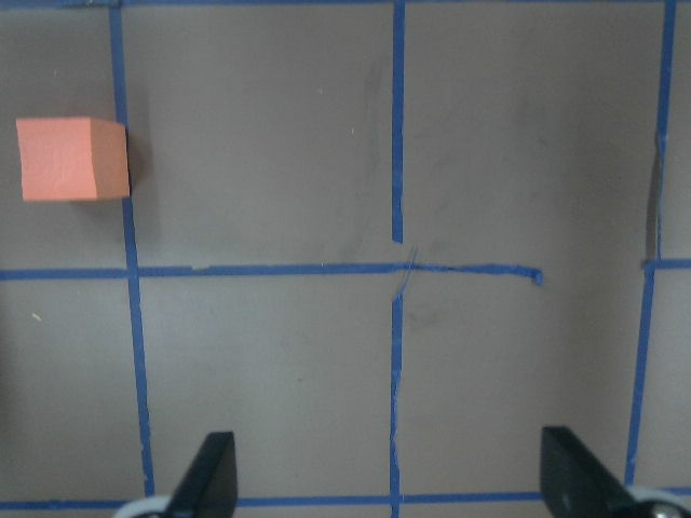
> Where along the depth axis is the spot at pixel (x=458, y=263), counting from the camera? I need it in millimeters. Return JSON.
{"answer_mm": 467}
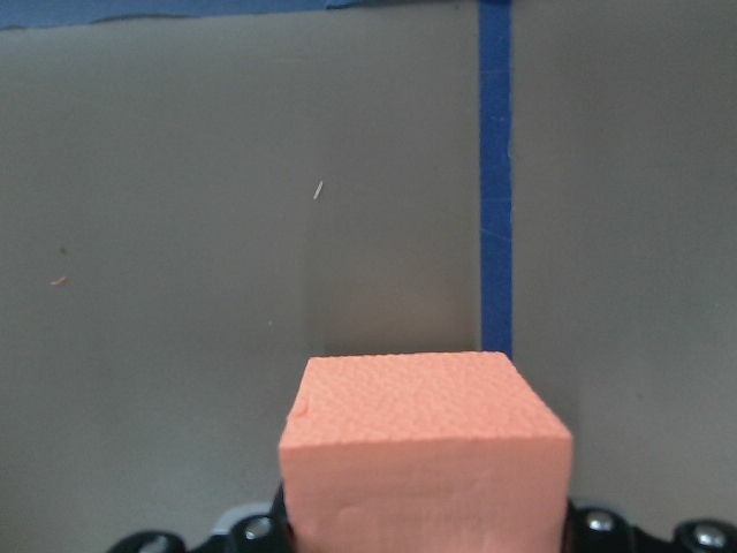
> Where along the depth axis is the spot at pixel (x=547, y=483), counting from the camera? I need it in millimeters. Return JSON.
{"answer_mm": 123}
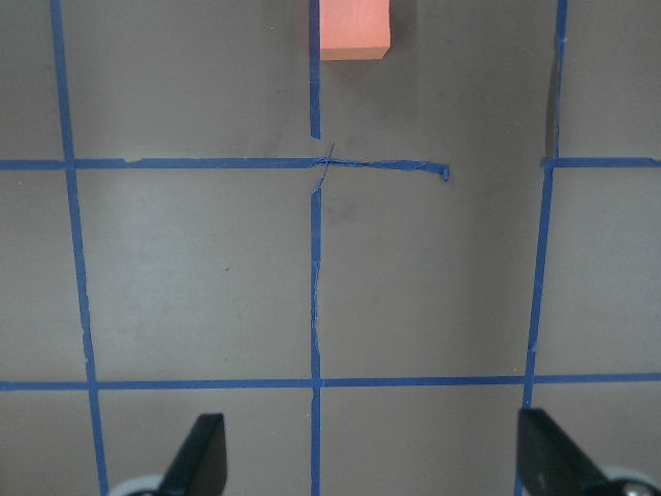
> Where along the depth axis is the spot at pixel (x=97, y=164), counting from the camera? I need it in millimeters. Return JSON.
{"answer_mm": 479}
